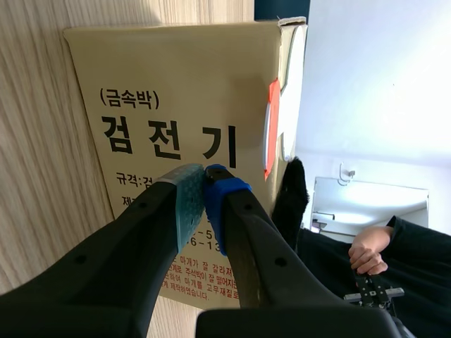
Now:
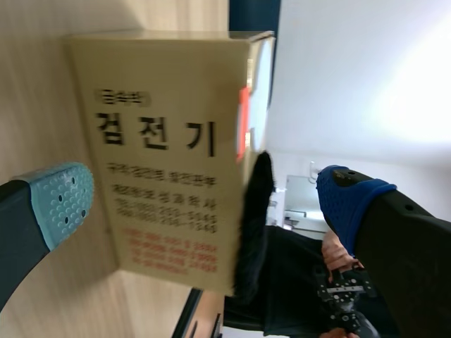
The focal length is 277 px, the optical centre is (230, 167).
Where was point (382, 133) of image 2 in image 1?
[418, 132]
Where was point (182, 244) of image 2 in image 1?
[199, 265]
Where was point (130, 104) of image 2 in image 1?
[137, 106]
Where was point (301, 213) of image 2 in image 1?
[330, 216]
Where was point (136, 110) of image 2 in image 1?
[145, 113]
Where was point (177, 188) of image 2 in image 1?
hidden
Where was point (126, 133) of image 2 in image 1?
[134, 139]
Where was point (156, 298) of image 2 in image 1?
[175, 313]
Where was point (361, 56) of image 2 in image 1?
[396, 50]
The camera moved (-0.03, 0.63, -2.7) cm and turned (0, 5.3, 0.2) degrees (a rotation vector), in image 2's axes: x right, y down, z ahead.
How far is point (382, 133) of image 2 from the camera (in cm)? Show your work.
Match in image 1: (418, 132)
Lens distortion: small
With the camera's turn undone = (418, 132) rotated by (0, -5.3, -0.2) degrees = (383, 133)
Disparity in x = 383 - 382 = 1 px, too small to triangulate
Depth: about 200.8 cm
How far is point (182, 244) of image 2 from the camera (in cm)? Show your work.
Match in image 1: (199, 265)
Lens distortion: small
With the camera's turn undone = (199, 265) rotated by (0, -5.3, -0.2) degrees = (173, 267)
Disparity in y = 267 - 244 = 23 px
Pixels from centre = 267 - 167 = 100 px
Depth = (focal length * move down - pixels from centre * move ahead) / disparity = (277 * 0.63 - 100 * (-2.7)) / 23 = (174.51 - (-270)) / 23 = 444.51 / 23 = 19.3 cm
